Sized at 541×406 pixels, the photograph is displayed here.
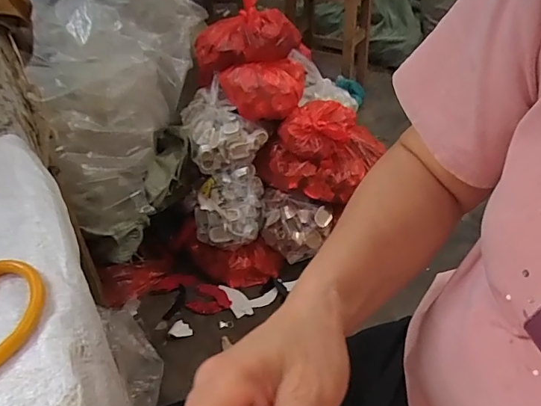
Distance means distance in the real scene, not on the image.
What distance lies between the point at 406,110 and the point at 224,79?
917 mm

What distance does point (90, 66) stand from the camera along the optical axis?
96.9 centimetres

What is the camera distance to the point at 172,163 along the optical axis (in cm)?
115.9

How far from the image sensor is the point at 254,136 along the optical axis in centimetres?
112.6

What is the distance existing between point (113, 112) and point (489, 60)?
2.784ft

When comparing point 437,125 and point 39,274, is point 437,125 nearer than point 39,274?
Yes

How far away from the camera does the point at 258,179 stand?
1188 mm

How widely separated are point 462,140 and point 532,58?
0.07 meters

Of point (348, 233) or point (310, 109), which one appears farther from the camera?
point (310, 109)

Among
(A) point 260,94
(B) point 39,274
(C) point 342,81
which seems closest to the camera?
(B) point 39,274

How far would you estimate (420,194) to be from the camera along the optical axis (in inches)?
11.72

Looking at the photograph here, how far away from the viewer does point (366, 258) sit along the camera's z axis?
26.4cm

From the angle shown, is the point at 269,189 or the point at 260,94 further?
the point at 269,189

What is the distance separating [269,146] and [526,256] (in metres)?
0.99

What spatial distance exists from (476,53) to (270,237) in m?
0.95

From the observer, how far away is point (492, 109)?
24.4 centimetres

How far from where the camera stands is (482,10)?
251 millimetres

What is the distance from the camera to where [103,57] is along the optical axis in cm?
97.6

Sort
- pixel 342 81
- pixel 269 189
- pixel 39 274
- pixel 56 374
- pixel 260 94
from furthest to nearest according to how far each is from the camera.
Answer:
pixel 342 81 > pixel 269 189 > pixel 260 94 > pixel 39 274 > pixel 56 374

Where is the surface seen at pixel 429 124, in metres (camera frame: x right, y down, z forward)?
(0.109, -0.053, 0.293)

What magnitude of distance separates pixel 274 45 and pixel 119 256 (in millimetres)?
647

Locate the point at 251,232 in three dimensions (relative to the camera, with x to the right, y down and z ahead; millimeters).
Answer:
(-48, 78, 1160)

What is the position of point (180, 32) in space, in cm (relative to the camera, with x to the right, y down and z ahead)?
(-24.7, -47.2, 123.1)
